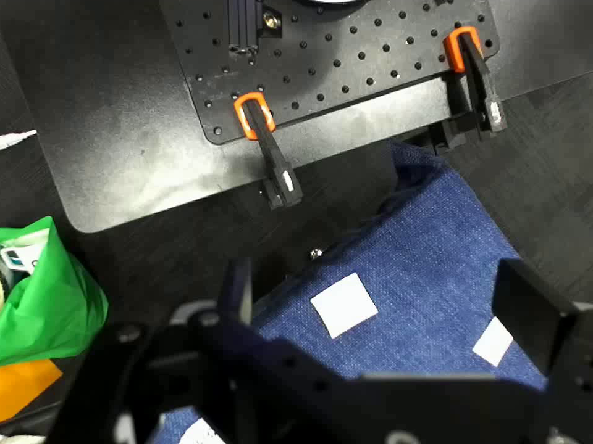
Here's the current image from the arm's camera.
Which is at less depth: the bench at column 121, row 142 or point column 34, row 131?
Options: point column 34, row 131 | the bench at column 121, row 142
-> the bench at column 121, row 142
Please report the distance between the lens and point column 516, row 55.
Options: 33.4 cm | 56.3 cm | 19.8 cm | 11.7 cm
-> 56.3 cm
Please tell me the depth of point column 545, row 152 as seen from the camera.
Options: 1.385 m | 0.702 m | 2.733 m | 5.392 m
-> 1.385 m
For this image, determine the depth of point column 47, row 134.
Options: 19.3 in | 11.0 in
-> 19.3 in
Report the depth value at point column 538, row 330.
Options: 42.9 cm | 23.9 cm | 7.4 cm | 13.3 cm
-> 13.3 cm
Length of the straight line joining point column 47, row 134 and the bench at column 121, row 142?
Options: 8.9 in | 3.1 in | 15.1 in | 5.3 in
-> 3.1 in
